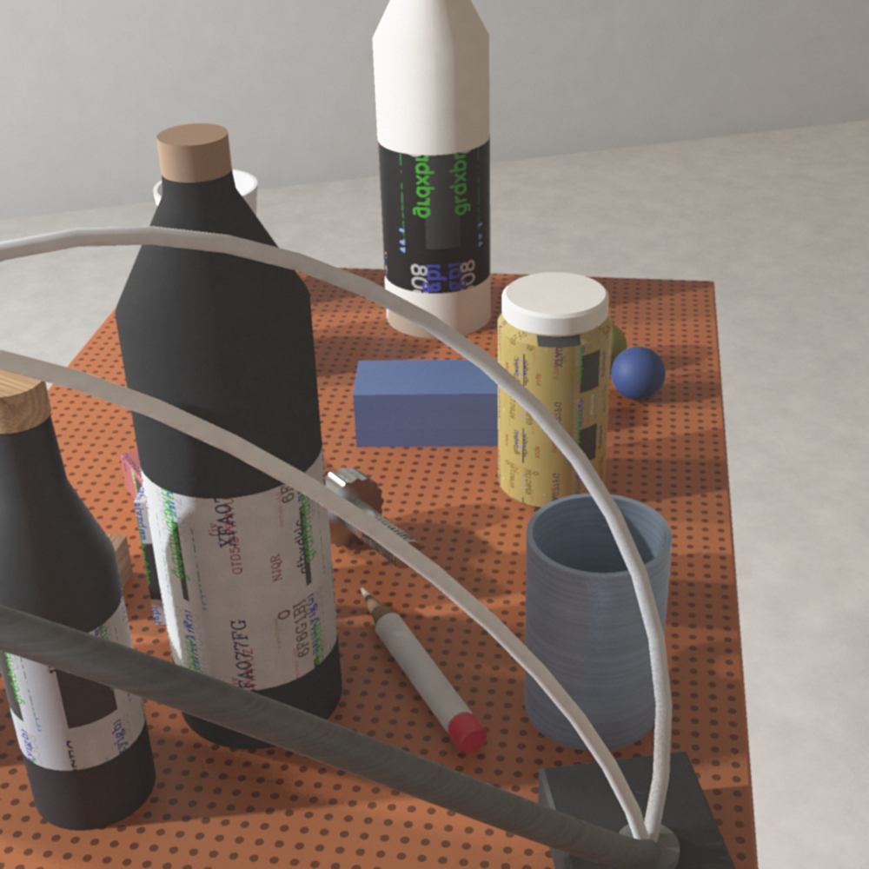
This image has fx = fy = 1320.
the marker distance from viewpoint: 702 millimetres
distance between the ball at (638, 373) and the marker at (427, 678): 345 millimetres
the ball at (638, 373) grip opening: 38 millimetres
